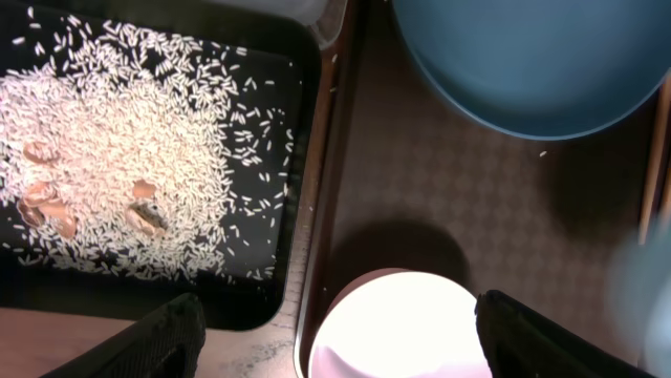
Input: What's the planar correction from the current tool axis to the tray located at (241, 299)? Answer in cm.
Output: 6.7 left, then 10.1 down
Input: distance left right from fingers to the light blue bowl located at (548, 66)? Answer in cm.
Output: 15.8 right
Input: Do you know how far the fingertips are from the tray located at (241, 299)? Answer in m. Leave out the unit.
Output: 0.162
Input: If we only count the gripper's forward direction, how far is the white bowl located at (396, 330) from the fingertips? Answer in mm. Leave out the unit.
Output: 112
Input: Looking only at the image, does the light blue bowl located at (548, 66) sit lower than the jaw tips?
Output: no
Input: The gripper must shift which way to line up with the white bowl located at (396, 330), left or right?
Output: right
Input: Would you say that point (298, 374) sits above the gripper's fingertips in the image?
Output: no
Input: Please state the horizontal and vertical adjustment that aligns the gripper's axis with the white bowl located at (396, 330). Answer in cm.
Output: 4.4 right, then 13.4 down
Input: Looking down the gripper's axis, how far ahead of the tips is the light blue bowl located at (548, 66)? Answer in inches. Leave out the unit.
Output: 7.7
